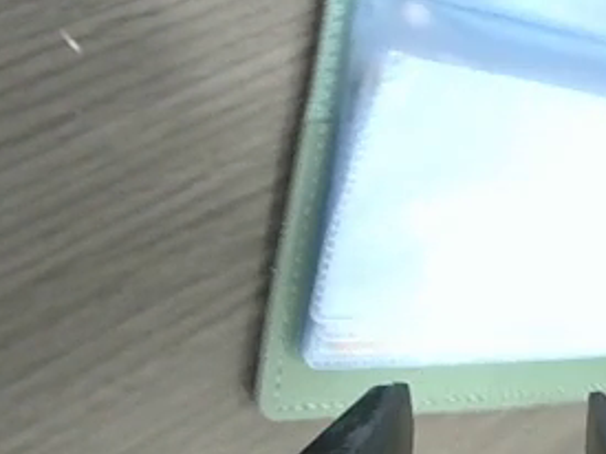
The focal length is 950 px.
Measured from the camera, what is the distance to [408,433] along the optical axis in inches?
5.98

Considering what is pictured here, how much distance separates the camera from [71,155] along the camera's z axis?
0.530 feet

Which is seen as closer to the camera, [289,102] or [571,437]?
[289,102]

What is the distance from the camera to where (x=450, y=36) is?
0.18 metres

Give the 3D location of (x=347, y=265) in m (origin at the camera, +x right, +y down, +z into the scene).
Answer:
(0.009, 0.007, 0.181)

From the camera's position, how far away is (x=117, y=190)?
0.545 ft

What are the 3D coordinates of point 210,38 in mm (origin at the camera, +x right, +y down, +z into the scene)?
(-14, -30, 164)

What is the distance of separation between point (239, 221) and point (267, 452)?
0.163 ft

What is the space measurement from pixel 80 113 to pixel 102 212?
0.055ft

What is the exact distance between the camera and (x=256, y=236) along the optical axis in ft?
0.59

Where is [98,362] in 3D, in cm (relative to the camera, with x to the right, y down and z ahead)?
(-3.4, 2.4, 17.4)

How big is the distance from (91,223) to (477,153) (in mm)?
72

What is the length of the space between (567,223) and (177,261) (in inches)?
3.26

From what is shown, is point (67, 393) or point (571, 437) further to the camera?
point (571, 437)

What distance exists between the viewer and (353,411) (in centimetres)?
13.3

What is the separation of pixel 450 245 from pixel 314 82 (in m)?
0.04

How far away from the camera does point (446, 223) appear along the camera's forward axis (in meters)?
0.19

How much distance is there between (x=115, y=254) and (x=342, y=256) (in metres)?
0.04

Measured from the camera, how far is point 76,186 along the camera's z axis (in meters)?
0.16

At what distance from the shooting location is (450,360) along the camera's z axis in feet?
0.65

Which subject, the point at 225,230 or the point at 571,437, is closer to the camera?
the point at 225,230
